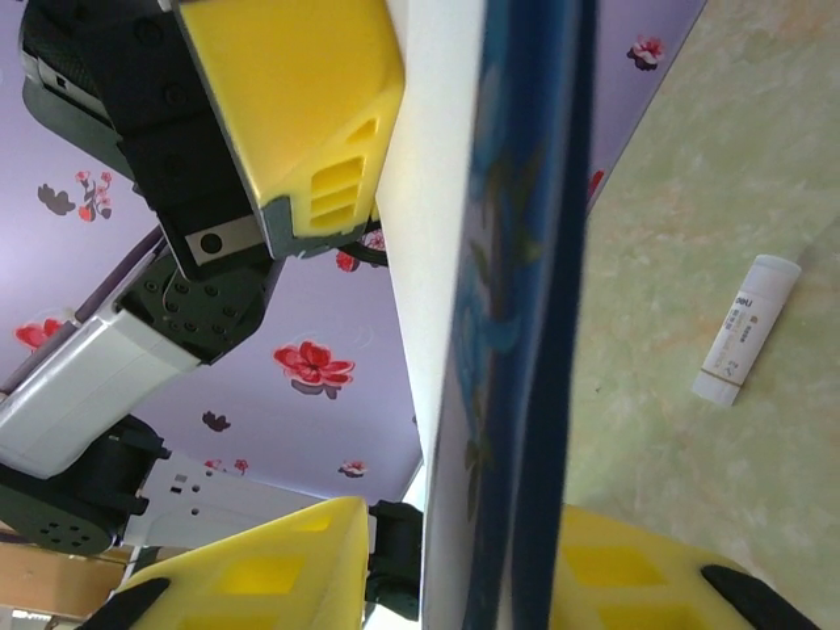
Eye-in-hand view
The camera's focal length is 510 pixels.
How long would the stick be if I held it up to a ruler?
In the real world, the longest dimension of the stick is about 9.7 centimeters.
